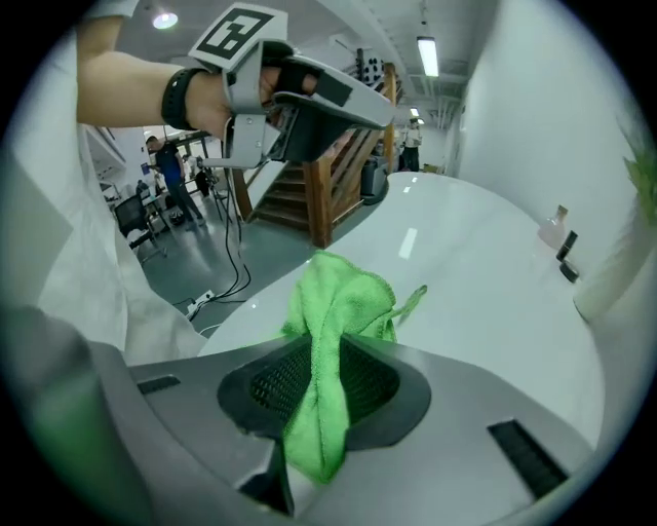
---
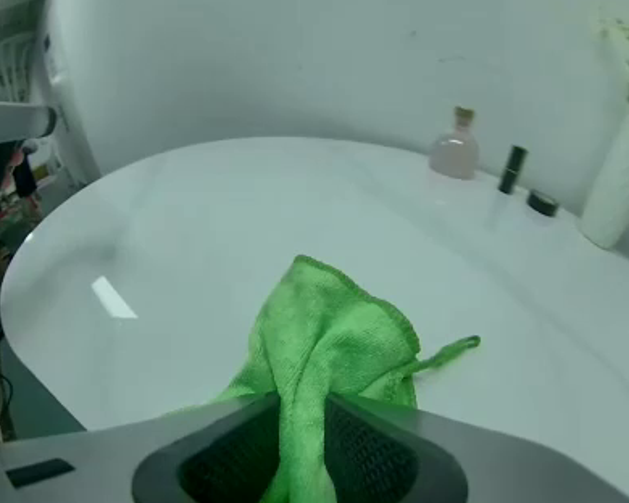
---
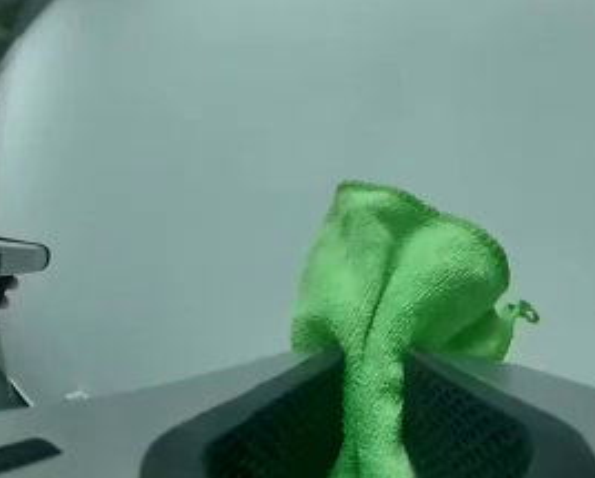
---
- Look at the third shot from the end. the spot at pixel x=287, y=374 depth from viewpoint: 0.077 metres
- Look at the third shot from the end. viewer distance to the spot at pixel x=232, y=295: 1.186 metres
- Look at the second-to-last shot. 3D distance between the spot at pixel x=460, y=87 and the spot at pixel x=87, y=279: 0.589 metres
